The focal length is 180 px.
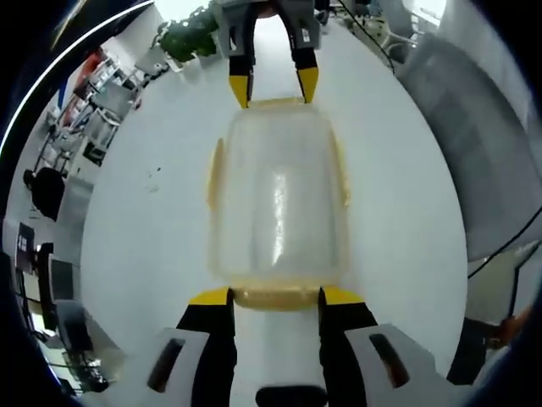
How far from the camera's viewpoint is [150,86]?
0.721m

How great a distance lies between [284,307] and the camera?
0.348ft

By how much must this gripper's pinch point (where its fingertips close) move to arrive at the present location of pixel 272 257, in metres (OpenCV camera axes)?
(-0.001, 0.000, 0.044)

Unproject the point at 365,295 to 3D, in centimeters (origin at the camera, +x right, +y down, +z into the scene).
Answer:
(11.1, 11.2, 18.1)

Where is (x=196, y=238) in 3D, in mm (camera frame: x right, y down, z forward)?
(-125, 54, 263)

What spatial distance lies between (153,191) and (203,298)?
13.58 inches

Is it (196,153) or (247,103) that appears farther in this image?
(196,153)

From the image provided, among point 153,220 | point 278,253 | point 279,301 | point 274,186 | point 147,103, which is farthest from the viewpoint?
point 147,103

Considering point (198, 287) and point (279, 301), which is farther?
point (198, 287)

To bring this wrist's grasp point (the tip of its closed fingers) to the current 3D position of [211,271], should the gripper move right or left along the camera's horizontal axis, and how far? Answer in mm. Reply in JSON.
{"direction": "left", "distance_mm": 91}

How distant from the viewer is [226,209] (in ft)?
0.639

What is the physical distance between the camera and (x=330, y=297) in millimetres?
86

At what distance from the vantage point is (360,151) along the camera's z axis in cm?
24.6

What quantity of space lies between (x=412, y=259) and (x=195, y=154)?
412 mm

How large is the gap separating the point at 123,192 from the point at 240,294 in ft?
1.656

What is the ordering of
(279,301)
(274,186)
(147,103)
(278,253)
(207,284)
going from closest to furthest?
(279,301), (278,253), (274,186), (207,284), (147,103)

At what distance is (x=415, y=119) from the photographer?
0.782ft

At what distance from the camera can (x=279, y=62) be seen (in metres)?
0.392

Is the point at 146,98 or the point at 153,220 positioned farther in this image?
the point at 146,98

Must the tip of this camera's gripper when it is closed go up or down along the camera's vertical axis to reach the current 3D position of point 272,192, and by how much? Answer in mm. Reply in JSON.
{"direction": "up", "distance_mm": 63}

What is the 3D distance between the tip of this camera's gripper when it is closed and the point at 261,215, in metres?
0.071

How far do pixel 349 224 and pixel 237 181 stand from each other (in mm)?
148

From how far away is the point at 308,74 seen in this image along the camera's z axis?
143mm

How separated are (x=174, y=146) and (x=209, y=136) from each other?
4.29 inches

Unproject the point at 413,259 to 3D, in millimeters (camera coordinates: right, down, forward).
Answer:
(182, 72, 177)

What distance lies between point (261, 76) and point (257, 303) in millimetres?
480

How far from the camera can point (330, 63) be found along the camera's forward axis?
1.131 ft
